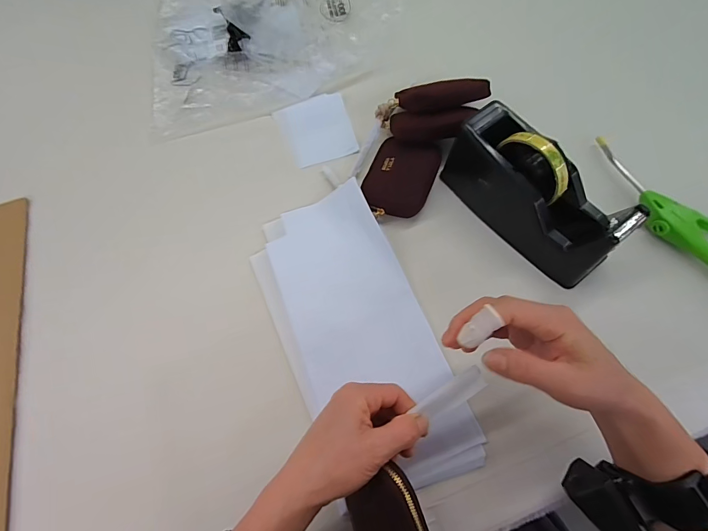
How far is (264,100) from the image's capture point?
0.517m

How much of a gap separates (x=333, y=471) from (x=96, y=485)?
11.17 inches

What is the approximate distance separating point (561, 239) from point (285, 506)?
343 mm

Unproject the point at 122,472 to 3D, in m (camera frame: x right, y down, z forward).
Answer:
(-0.240, 0.215, 0.366)

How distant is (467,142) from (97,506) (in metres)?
0.529

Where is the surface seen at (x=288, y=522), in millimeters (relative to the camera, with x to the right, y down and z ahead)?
(-42, 166, 227)

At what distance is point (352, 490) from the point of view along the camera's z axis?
0.778ft

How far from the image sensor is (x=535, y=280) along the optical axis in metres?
0.403

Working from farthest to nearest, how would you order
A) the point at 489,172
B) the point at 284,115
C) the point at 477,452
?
1. the point at 284,115
2. the point at 489,172
3. the point at 477,452

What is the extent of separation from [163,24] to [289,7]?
0.214 metres

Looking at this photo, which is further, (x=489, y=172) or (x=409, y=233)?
(x=409, y=233)

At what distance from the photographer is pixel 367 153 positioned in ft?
1.522

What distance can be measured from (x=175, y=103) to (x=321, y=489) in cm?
54.5

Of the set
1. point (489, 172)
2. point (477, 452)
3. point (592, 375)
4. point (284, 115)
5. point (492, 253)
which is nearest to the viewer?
point (592, 375)

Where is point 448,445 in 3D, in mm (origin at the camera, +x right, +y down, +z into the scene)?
(91, 174, 342)

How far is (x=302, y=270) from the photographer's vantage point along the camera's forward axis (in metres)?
0.411

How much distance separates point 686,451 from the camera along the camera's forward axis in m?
0.245

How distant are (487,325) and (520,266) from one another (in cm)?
19.0

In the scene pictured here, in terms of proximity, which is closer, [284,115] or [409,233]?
[409,233]

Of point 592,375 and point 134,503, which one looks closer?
point 592,375

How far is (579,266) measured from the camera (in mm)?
358

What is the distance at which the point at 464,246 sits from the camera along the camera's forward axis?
1.381ft

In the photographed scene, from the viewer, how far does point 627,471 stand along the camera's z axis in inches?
10.89
